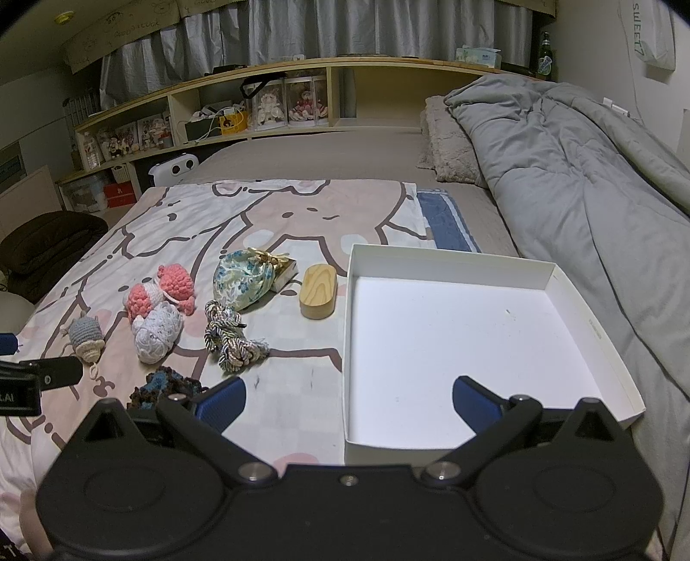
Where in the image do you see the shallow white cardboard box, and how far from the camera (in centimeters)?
[556, 276], 41cm
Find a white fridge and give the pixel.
not in frame
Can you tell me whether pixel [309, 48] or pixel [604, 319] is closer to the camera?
pixel [604, 319]
